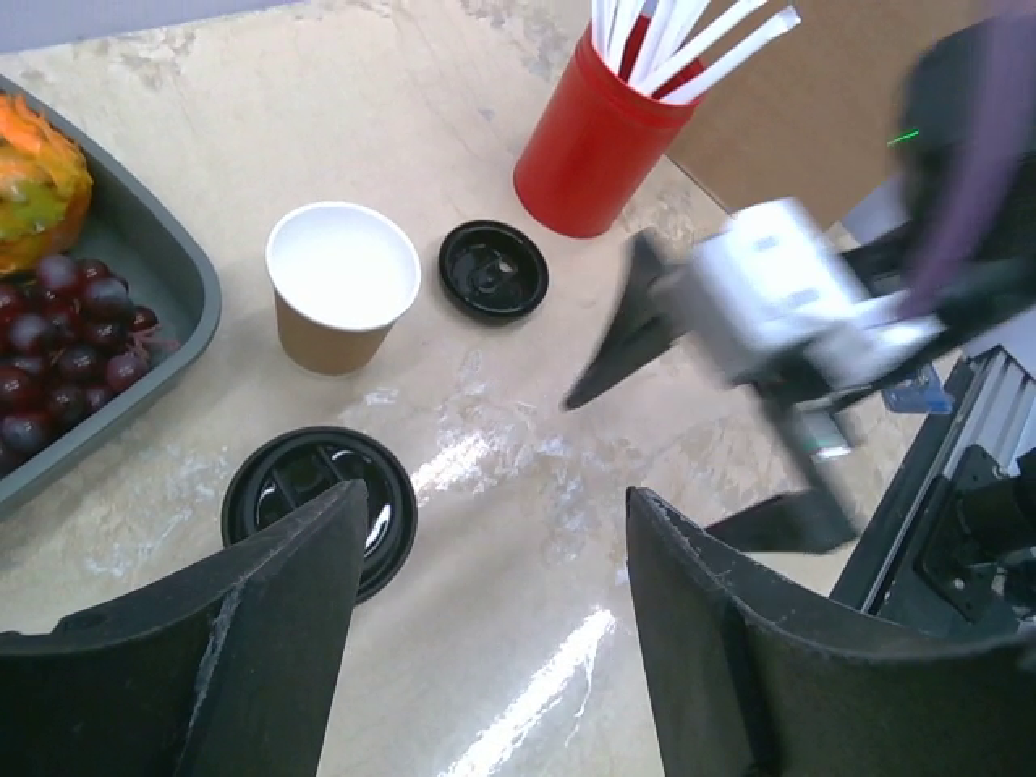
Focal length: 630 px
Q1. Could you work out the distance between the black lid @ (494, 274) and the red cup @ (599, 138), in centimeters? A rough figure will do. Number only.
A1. 13

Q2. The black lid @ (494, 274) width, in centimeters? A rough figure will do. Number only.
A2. 9

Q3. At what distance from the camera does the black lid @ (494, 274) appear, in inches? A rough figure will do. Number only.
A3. 20

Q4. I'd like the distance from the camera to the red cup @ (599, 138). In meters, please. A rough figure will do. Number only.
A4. 0.48

